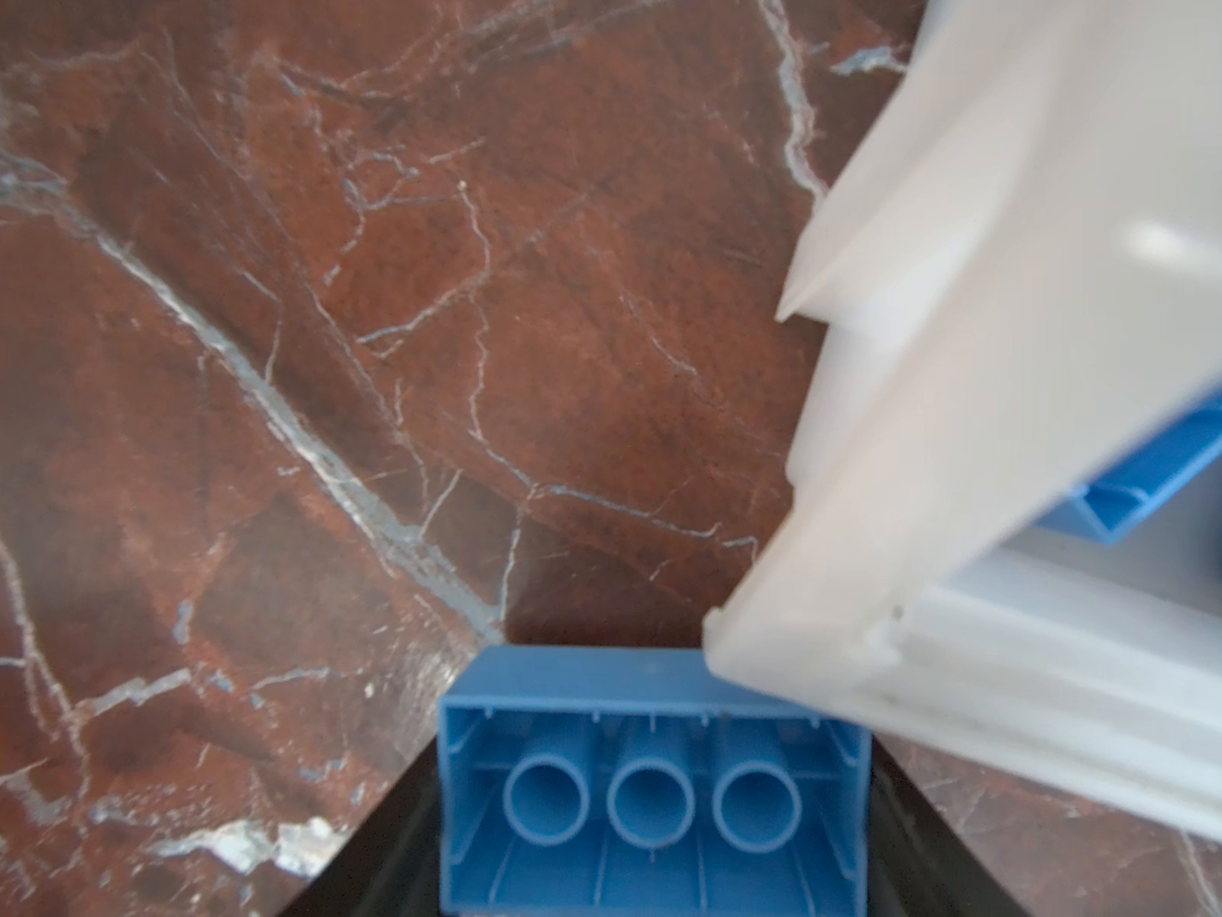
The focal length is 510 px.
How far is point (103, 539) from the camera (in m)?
0.103
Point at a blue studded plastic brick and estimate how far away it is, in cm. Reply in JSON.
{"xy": [642, 788], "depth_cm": 8.1}
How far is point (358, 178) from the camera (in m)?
0.097
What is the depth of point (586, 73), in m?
0.094
